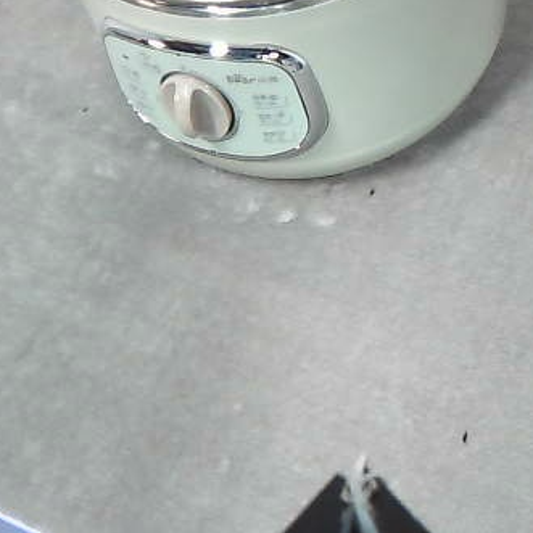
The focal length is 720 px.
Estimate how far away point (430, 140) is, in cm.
45.0
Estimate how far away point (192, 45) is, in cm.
34.5
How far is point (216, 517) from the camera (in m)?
0.37
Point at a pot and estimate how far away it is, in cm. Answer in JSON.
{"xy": [319, 63], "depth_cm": 35.1}
